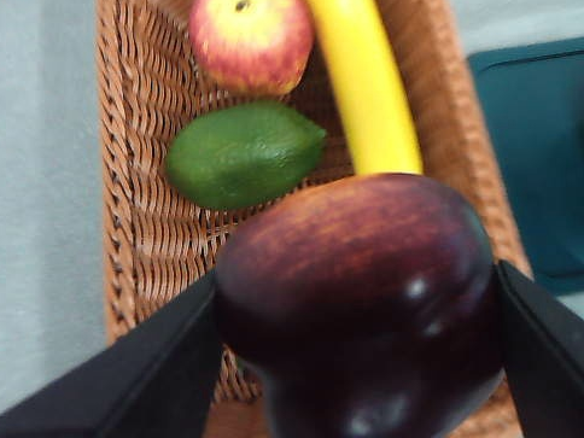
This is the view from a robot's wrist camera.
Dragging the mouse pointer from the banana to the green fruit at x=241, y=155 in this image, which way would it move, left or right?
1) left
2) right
1
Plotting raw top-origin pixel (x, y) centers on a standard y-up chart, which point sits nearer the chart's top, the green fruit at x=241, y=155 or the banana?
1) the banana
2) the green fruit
2
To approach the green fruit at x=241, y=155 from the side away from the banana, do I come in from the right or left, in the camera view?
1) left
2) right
1
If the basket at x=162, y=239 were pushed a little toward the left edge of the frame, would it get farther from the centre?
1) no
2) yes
2
